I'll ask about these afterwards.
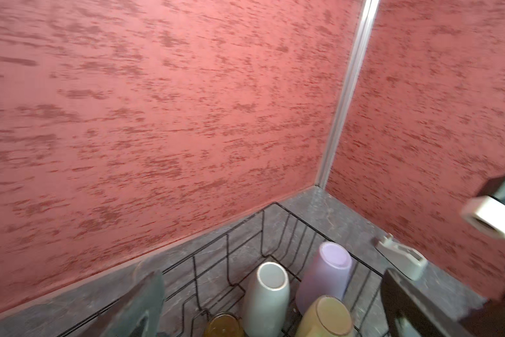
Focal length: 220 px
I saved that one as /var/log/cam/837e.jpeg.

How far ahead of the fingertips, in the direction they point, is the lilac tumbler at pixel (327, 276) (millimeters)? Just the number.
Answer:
193
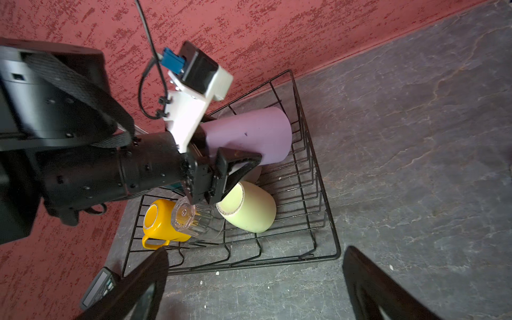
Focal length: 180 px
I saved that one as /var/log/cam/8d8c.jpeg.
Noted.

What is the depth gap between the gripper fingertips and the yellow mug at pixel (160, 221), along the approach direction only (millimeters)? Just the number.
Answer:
220
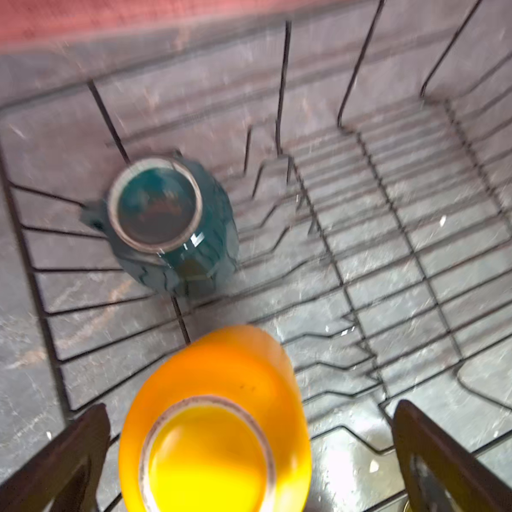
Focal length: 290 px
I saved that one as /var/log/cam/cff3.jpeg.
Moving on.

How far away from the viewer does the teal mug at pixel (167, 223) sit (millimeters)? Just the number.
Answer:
146
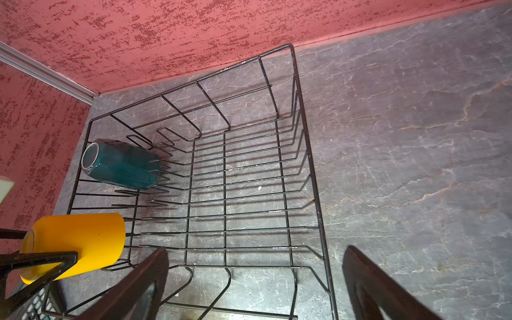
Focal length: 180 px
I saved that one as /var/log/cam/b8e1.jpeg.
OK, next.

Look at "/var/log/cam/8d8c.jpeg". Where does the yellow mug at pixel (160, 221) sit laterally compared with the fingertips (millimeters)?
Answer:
199 left
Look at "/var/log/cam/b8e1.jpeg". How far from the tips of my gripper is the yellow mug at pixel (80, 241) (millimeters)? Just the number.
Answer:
299
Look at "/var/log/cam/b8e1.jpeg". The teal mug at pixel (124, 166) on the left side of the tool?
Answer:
yes
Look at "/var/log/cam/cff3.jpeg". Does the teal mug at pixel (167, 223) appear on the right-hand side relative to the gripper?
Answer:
no
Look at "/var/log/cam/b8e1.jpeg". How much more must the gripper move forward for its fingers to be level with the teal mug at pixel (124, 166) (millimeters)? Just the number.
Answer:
227
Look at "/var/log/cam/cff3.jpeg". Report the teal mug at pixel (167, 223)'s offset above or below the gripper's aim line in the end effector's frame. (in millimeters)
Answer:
35 up
